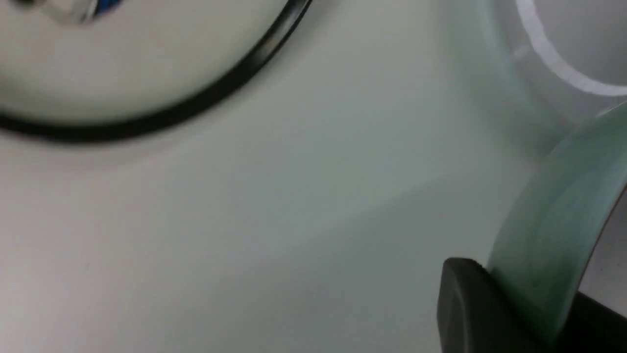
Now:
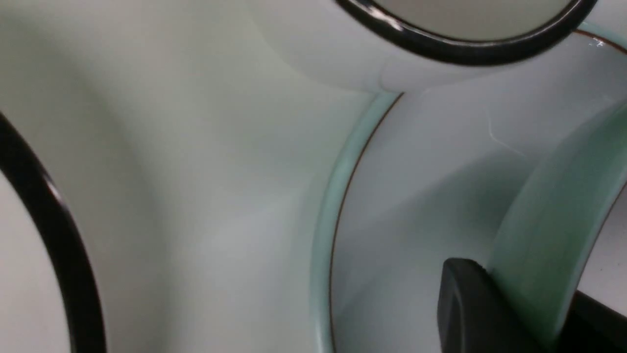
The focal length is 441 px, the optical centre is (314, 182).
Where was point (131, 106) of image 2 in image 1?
out of view
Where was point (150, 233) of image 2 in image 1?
out of view
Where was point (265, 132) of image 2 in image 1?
out of view
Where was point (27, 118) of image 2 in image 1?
out of view
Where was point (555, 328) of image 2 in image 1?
on the gripper
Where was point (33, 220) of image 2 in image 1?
out of view
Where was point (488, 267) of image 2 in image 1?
on the gripper
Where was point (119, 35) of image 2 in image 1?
out of view
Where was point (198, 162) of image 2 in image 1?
out of view
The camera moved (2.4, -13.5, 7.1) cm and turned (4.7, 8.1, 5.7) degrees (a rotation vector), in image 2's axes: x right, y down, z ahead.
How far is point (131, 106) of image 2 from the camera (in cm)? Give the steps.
Match in image 1: out of view, so can't triangulate
Depth by eye ≈ 12.6 cm
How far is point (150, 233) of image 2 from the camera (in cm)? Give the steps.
Match in image 1: out of view, so can't triangulate
Depth by eye ≈ 12.6 cm
